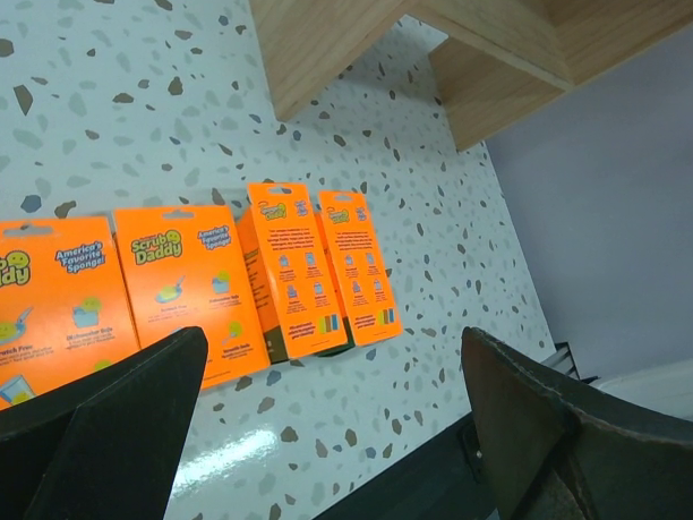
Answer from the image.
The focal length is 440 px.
How far does the surface at (378,152) lie from the point of view of this shot, in inches?
Answer: Approximately 25.3 inches.
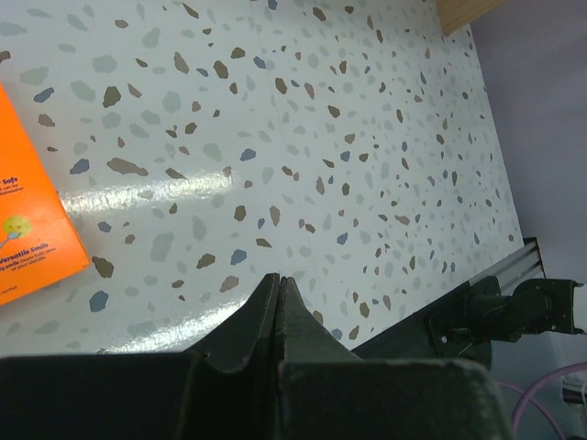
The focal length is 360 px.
How far does the surface at (323,131) lie from the point of view of this shot, in inches?
Answer: Approximately 16.7 inches.
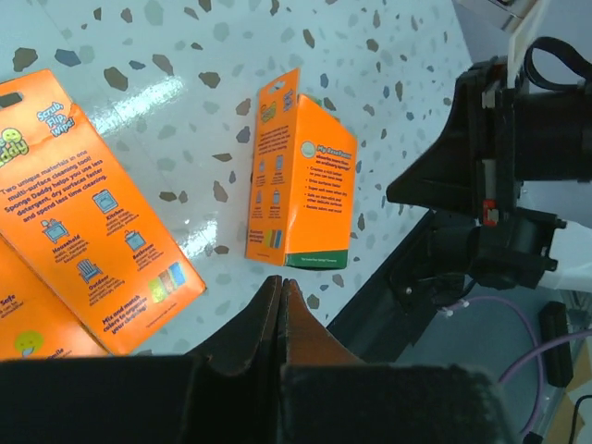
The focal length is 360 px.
How far does the surface at (79,194) lie from the point of view of this shot, in inches?
Answer: Approximately 8.1 inches.
